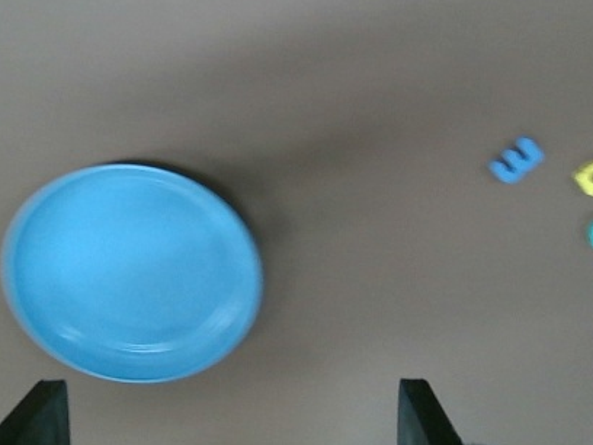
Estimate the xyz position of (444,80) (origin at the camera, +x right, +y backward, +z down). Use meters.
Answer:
(0.111, -0.423, -0.107)

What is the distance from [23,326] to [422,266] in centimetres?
33.1

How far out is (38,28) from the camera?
379mm

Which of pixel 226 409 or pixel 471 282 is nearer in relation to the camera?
pixel 471 282

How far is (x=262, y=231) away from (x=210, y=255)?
0.046 meters

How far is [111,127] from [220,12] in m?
0.118

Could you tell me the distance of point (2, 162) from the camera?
41.7cm

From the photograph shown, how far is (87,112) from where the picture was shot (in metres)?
0.408

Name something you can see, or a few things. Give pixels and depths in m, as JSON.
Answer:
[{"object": "blue plate", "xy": [132, 272], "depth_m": 0.461}]

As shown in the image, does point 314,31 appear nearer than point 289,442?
Yes

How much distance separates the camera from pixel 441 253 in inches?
19.14

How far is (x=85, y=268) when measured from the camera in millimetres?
454

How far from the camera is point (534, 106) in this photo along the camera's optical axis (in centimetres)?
43.9

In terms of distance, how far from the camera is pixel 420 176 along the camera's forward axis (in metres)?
0.455

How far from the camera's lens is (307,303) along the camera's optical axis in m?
0.495

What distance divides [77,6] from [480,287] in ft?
1.300

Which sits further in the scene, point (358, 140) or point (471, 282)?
point (471, 282)

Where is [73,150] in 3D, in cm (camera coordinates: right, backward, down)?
(-17.0, -41.8, -5.5)
